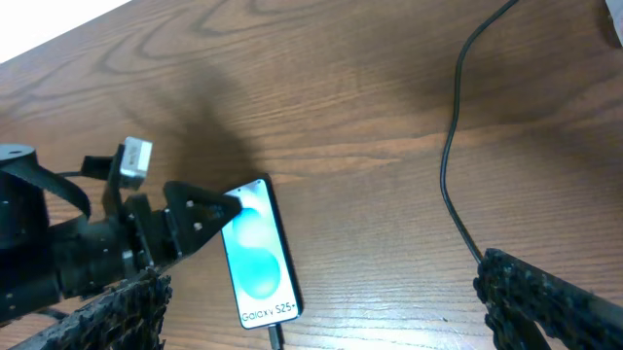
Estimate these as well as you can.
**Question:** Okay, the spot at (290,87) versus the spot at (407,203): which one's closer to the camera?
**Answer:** spot at (407,203)

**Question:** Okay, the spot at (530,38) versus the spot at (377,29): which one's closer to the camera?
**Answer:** spot at (530,38)

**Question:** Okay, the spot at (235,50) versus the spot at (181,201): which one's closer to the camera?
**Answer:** spot at (181,201)

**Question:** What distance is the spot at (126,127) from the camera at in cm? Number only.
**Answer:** 47.3

